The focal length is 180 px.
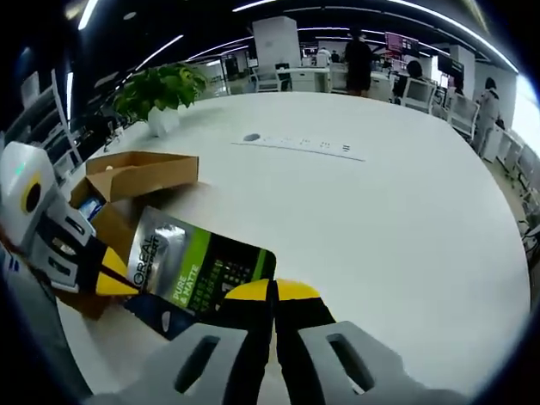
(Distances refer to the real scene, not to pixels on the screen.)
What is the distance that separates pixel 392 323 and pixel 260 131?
1.495 ft

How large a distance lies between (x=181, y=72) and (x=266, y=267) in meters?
0.696

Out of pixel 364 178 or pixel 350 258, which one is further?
pixel 364 178

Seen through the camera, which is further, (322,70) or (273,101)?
(322,70)

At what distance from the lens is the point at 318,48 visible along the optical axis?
148.28 inches

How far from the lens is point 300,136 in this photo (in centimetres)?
38.1

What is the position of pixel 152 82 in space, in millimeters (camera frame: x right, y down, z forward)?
(-408, -412, 425)

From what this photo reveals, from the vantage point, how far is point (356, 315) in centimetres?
12.4

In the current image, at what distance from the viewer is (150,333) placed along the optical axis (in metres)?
0.123

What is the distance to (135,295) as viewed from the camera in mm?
122

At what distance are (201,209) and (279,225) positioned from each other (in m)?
0.120

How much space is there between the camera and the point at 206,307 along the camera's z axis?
0.128 meters

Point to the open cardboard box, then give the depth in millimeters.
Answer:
(133, 174), 168 millimeters

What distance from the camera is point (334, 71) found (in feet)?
6.721

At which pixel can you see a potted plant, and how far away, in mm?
[164,88], 464 mm

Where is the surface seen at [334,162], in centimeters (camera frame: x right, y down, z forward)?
(11.2, -7.0, 29.2)

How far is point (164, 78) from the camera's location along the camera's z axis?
42.7 centimetres

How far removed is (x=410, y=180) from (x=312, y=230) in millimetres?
201

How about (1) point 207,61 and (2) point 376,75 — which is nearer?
(2) point 376,75
